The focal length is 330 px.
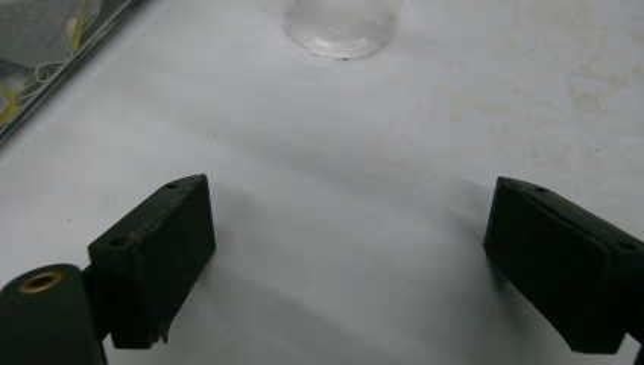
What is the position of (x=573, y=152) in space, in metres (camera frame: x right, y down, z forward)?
(0.089, -0.010, 0.116)

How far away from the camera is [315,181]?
0.364 feet

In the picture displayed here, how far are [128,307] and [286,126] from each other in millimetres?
78

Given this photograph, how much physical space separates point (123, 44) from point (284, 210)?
10.3 cm

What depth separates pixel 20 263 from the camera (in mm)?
98

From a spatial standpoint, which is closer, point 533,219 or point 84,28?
point 533,219

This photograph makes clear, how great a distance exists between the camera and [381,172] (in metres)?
0.113

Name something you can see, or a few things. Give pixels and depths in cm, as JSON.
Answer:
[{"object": "box", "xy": [53, 52], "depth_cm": 11.8}]

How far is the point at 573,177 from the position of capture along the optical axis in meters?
0.112

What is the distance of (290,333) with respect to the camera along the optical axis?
91 millimetres

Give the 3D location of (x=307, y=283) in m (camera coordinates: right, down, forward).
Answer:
(-0.004, 0.030, 0.096)

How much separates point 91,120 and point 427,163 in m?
0.123

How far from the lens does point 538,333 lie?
3.55 inches

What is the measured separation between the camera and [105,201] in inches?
4.21

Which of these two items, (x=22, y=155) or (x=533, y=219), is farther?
(x=22, y=155)

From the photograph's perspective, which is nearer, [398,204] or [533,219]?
[533,219]

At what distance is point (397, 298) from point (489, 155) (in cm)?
6.0

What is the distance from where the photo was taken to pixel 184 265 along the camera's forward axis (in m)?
0.075
